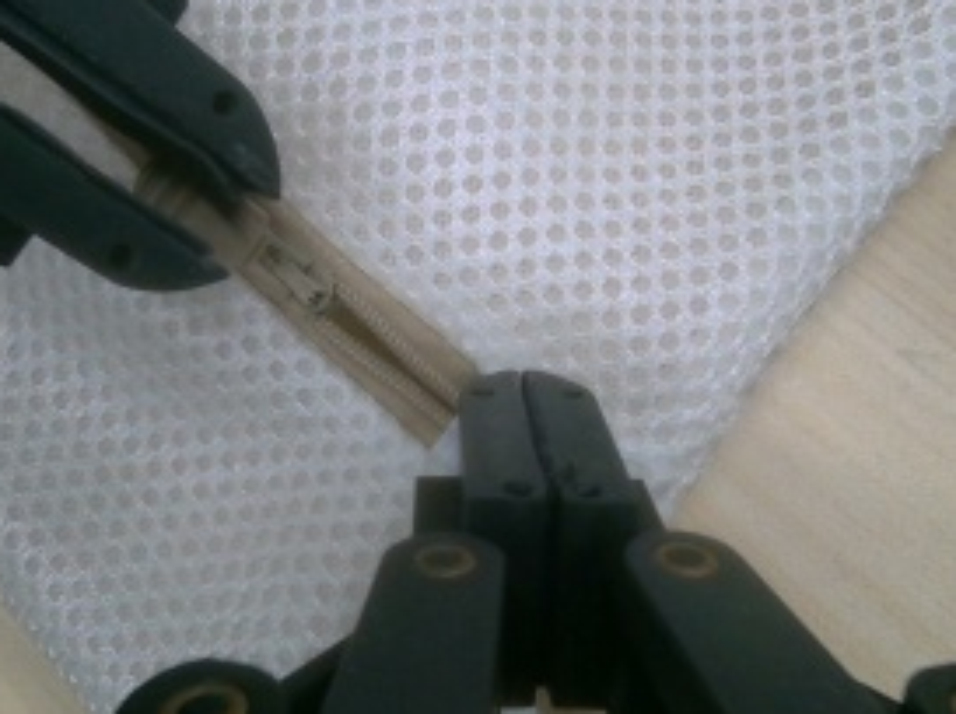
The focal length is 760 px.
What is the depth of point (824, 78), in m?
0.11
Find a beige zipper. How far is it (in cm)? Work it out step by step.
Pixel: (393, 351)
Opposite edges: (283, 312), (339, 249)
Span in pixels = √((339 - 283)² + (312 - 249)²) = 84 px
True span ≈ 1.3 cm
Depth = focal length × true span / span in pixels = 760 × 1.3 / 84 = 11.8 cm
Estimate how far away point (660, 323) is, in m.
0.11
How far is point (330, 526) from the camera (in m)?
0.11
